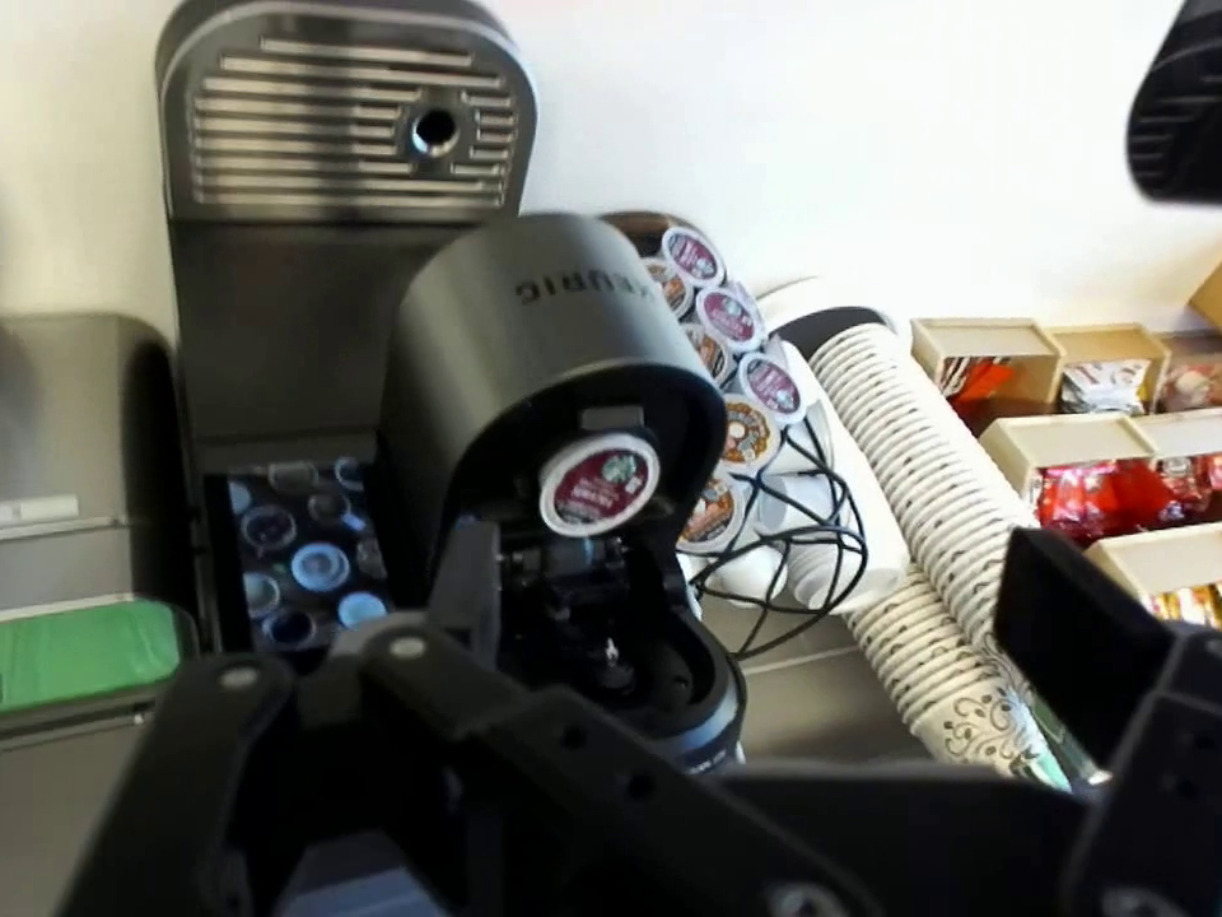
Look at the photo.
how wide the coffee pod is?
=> Approximately 49 mm
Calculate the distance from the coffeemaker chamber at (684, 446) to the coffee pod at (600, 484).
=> Approximately 47 mm
